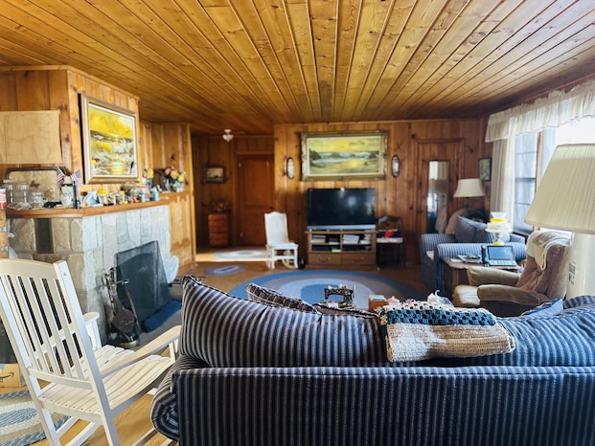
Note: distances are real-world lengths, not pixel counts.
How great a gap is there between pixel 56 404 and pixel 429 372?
5.01 ft

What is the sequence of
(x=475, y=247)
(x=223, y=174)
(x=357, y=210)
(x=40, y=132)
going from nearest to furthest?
(x=40, y=132) < (x=475, y=247) < (x=357, y=210) < (x=223, y=174)

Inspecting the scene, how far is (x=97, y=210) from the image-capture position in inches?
118

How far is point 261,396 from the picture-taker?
1093mm

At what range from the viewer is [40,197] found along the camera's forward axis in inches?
117

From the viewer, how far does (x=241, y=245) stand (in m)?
8.23

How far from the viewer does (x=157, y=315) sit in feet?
12.3

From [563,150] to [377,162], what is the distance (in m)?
5.02

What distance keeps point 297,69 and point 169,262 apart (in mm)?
2752

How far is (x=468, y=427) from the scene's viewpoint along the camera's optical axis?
1.09 meters

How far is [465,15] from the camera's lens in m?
2.09

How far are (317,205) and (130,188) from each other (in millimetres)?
2883

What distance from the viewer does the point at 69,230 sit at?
2888mm

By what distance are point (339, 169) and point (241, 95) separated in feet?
8.26

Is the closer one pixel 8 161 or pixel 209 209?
pixel 8 161

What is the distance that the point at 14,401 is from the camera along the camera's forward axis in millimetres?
2360

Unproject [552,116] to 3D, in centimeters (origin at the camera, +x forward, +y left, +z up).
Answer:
(366, -246, 103)

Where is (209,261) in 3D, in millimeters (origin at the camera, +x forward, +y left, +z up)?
(6547, 1513, -666)

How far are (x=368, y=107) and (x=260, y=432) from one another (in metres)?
4.39

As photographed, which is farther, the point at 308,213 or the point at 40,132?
the point at 308,213

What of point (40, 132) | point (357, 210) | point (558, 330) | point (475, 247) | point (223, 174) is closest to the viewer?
point (558, 330)

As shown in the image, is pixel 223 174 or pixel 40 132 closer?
pixel 40 132

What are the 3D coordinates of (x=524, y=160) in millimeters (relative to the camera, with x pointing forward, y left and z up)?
(4438, -2656, 734)
